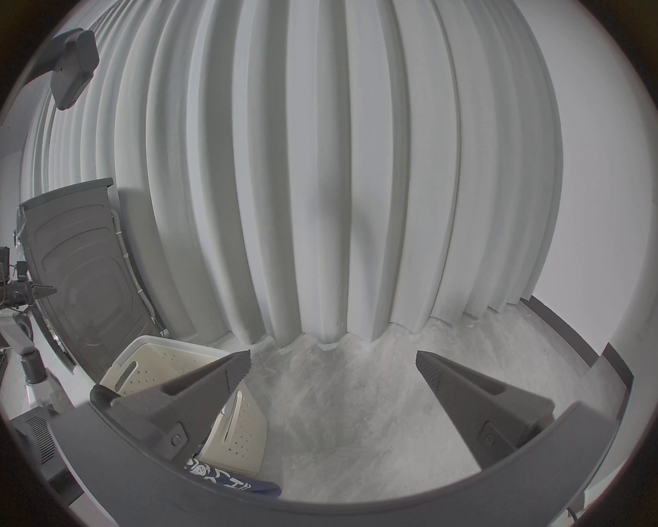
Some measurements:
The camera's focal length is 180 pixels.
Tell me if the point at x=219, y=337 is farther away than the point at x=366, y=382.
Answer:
yep
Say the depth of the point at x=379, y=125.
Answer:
44.6 centimetres
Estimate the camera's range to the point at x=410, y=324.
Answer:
78.9 centimetres
